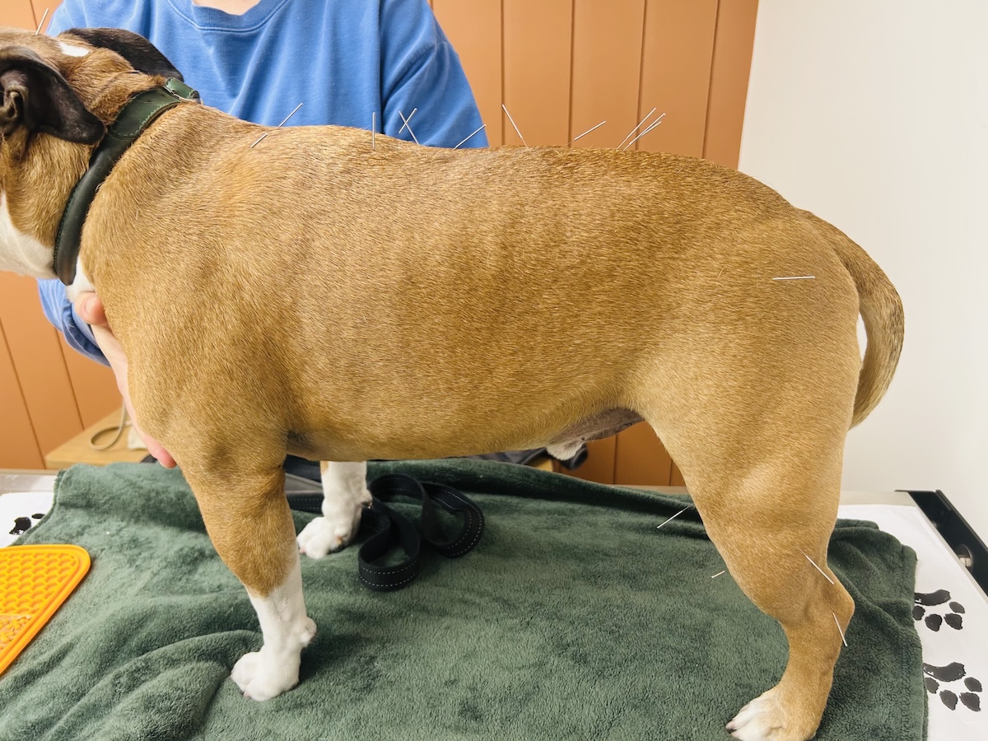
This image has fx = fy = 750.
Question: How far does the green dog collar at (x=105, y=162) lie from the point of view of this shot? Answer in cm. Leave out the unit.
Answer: 56.4

